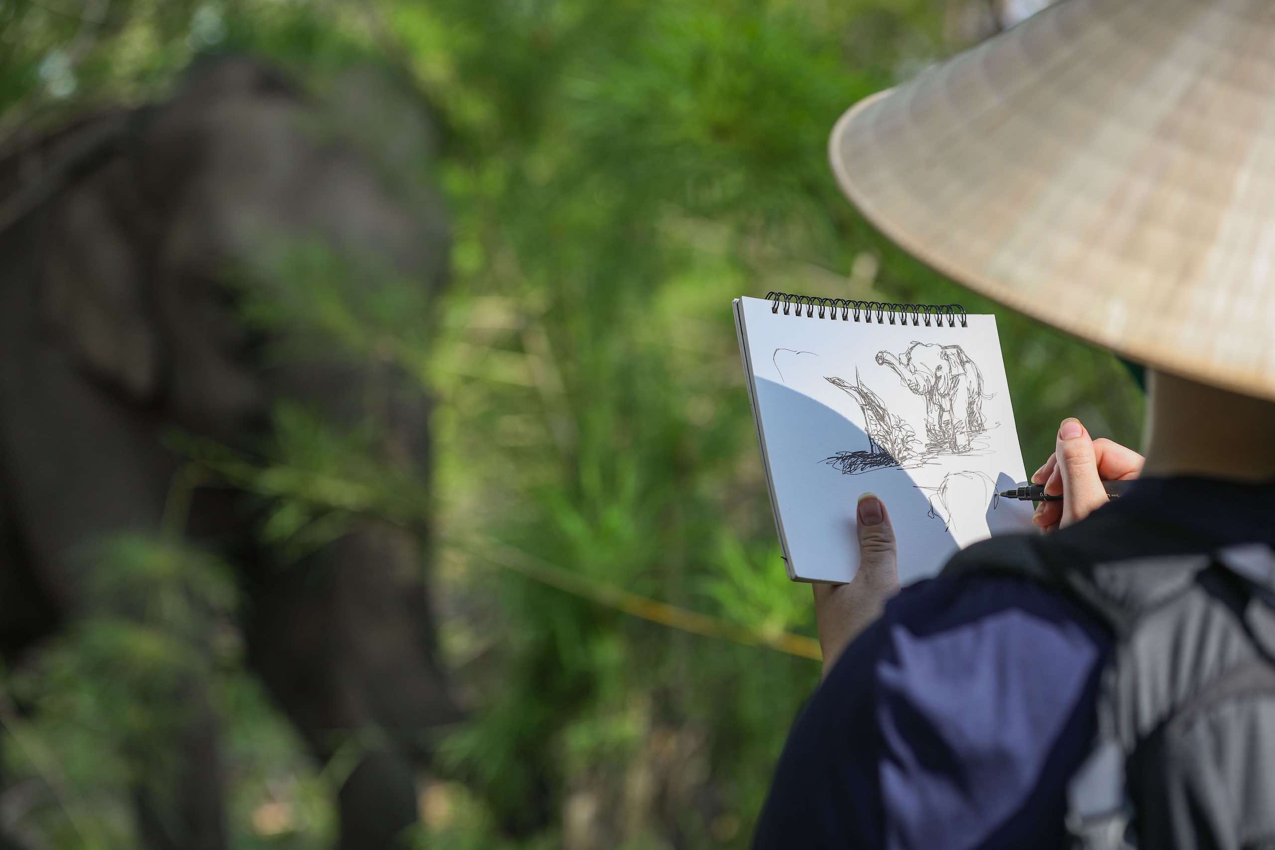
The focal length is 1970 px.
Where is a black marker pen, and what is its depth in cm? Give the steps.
Pixel: (1042, 497)
Edge pixels: (1000, 495), (1132, 482)
Size in pixels = sqrt((1132 - 1000)^2 + (495 - 482)^2) = 133 px
Physical size: about 7.8 cm
Depth = focal length * physical size / size in pixels = 1970 * 7.8 / 133 = 115.5 cm
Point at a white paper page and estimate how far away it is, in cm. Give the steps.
Pixel: (905, 426)
Edge pixels: (742, 342), (1030, 528)
Size in pixels = sqrt((1030 - 742)^2 + (528 - 342)^2) = 343 px
Physical size: about 20.1 cm
Depth = focal length * physical size / size in pixels = 1970 * 20.1 / 343 = 115.4 cm
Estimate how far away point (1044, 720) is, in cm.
89.9
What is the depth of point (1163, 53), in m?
0.919
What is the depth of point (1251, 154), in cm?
89.4
